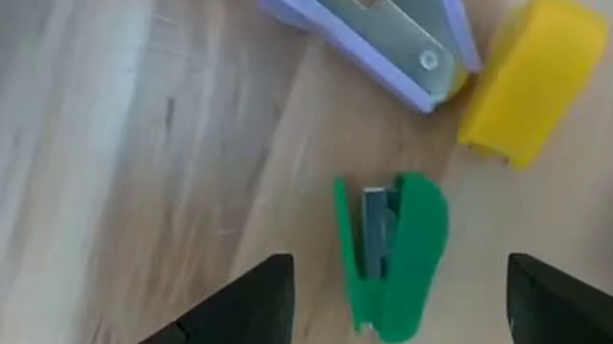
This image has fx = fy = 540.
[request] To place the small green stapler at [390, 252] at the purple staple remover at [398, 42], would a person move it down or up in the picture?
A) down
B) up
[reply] B)
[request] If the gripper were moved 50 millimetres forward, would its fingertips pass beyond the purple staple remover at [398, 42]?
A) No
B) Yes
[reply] B)
